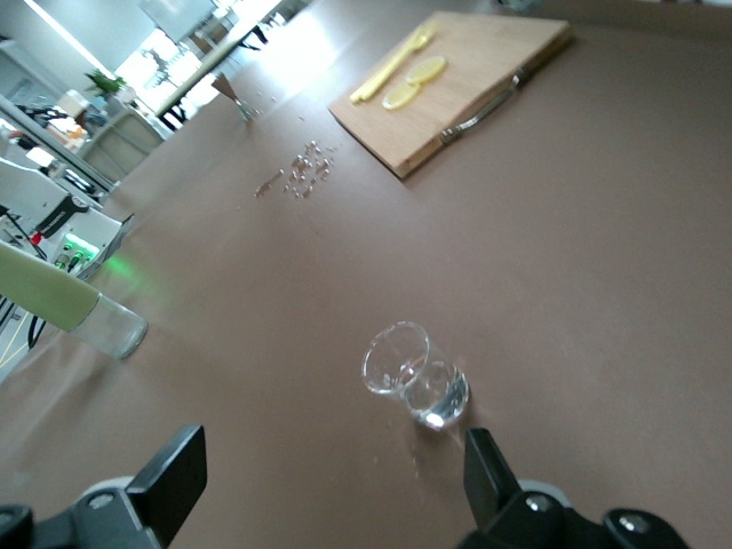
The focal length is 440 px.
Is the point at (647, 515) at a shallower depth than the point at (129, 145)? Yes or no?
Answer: yes
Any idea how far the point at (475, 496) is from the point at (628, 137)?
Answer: 32 centimetres
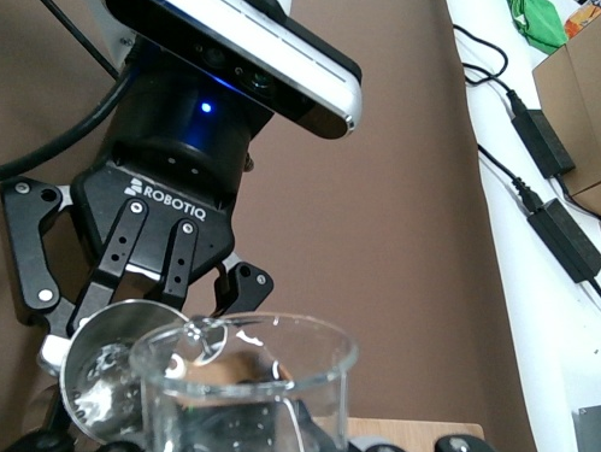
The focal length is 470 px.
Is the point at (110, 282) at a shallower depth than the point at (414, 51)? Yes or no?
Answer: yes
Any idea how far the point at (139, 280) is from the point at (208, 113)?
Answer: 9 centimetres
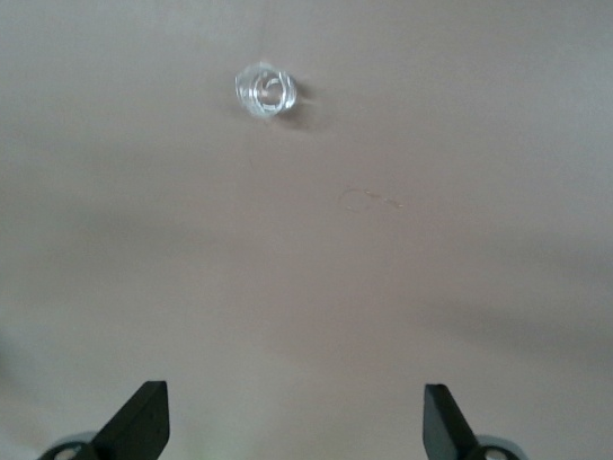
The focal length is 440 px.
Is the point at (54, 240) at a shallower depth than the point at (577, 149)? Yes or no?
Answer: no
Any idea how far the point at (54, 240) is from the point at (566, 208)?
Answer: 62 centimetres
